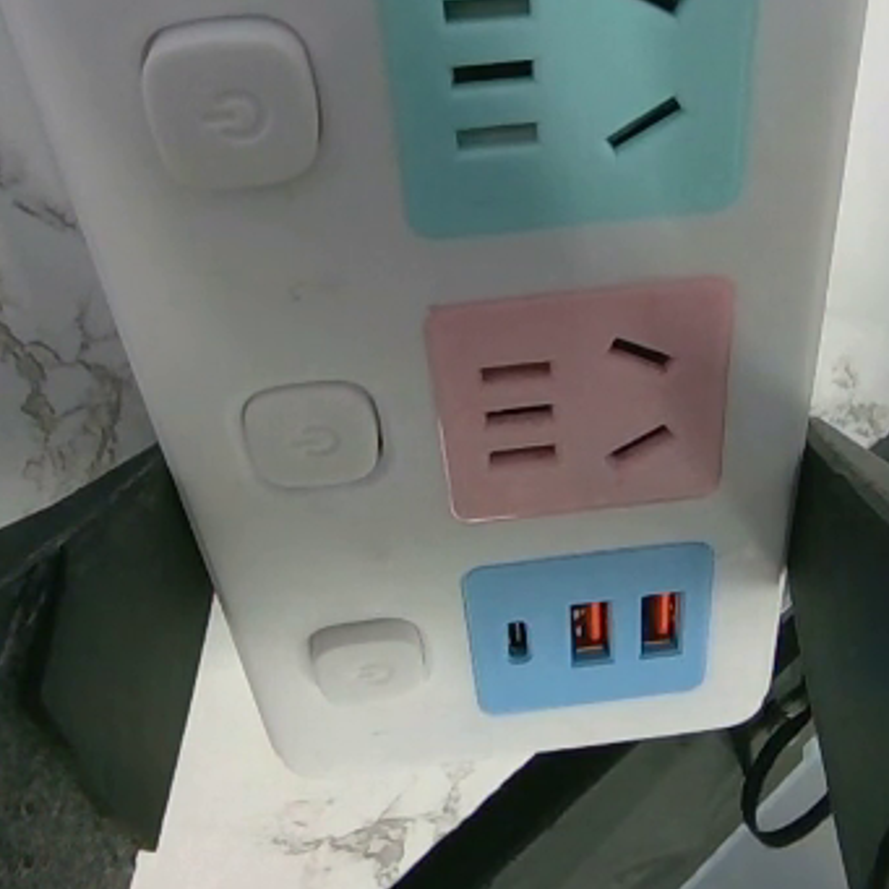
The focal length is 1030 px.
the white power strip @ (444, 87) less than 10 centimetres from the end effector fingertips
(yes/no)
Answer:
Yes.
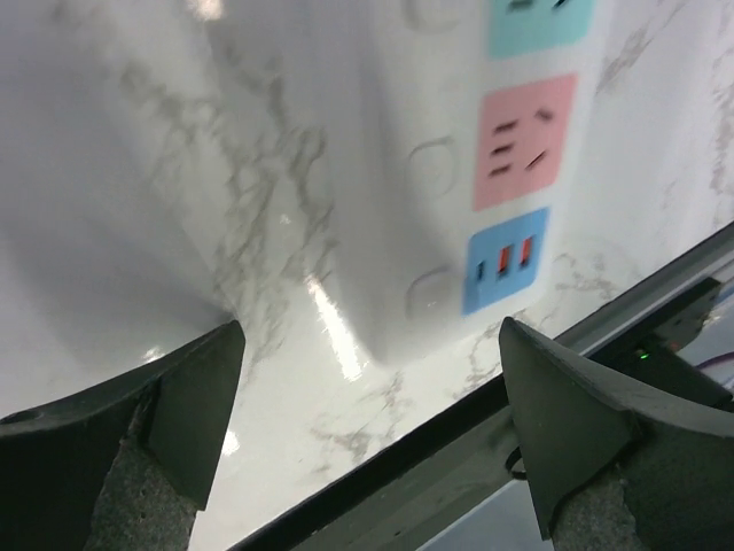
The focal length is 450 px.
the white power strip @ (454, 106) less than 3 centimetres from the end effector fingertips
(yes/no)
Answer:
No.
